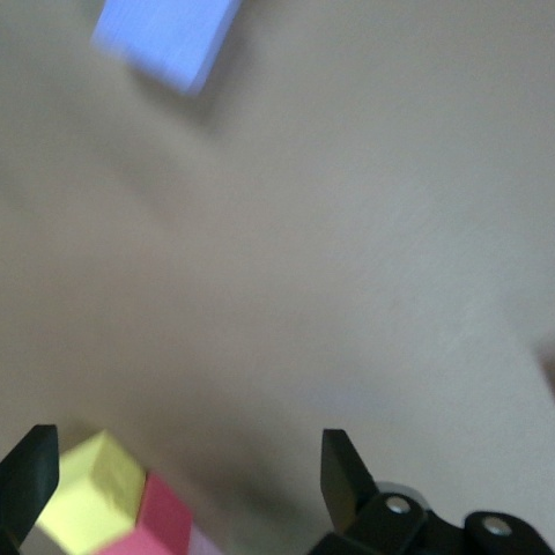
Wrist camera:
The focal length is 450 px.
The vertical direction in the picture that takes the pink block at column 162, row 531 to the blue-looking block at column 170, row 39 is up.
Looking at the blue-looking block at column 170, row 39, you'd find the gripper off to the right in this shot.
Considering only the image's vertical axis, the way the yellow block at column 93, row 508 lies from the blue-looking block at column 170, row 39 is down.
